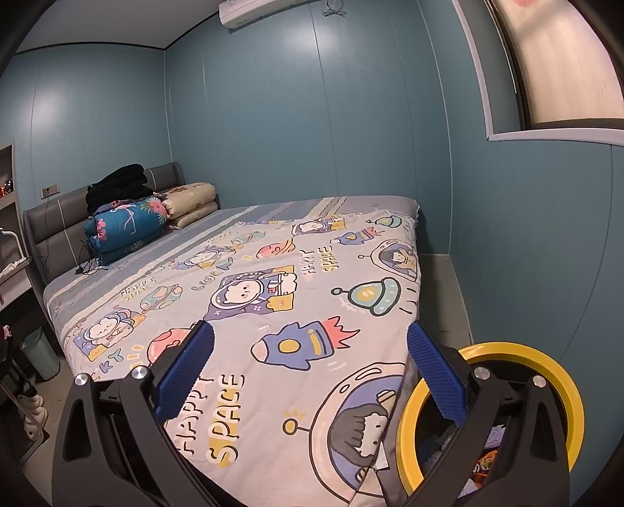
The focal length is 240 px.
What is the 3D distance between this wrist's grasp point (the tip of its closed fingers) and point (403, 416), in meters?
0.19

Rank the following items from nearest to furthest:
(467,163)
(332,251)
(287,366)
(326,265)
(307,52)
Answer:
(287,366) < (326,265) < (332,251) < (467,163) < (307,52)

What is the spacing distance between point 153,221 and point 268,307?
1403 millimetres

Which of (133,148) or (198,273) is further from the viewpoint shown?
(133,148)

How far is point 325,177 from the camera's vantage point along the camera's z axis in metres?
1.79

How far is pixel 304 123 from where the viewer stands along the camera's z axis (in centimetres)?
166.8

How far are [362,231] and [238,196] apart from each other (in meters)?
1.54

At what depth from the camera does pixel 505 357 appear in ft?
0.79

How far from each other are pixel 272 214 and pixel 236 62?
1.54m

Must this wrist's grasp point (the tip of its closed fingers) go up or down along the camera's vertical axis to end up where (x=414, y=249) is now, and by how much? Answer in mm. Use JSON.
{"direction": "up", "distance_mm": 54}

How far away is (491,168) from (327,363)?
88.9 centimetres

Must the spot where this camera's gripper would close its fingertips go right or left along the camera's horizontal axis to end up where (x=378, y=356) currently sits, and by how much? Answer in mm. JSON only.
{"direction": "right", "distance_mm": 117}

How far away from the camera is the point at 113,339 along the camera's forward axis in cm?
48.0

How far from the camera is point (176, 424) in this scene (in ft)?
0.87

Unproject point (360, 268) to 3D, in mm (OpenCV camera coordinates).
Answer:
(142, 43, 696)

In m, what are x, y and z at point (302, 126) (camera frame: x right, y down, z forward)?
(-0.070, -0.985, 1.681)

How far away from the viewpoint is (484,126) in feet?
2.19

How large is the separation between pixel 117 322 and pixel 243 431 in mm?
620

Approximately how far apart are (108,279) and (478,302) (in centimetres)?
187.2

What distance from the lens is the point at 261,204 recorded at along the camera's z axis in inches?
82.36

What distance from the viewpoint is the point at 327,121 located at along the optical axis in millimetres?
1601

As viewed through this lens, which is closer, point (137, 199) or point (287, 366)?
point (287, 366)

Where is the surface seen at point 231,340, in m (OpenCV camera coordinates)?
(-0.177, 0.189, 0.481)

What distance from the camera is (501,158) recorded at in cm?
58.0

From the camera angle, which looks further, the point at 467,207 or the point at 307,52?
the point at 307,52

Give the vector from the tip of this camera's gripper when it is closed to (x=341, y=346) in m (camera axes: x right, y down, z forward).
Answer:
(0.054, 0.137, 0.296)

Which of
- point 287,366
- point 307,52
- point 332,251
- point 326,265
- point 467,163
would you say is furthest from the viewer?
point 307,52
